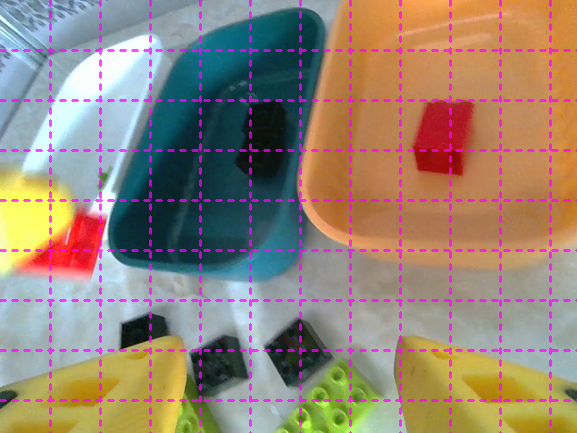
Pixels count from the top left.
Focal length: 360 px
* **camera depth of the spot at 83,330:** 34.2 cm.
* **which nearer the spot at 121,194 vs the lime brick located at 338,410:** The lime brick located at 338,410.
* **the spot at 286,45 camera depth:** 33.8 cm.
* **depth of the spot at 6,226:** 12.3 cm.
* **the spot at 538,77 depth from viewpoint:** 25.6 cm.
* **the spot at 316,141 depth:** 23.9 cm.
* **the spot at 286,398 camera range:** 23.8 cm.
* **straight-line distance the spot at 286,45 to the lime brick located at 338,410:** 30.9 cm.
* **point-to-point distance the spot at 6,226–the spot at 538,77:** 32.9 cm.
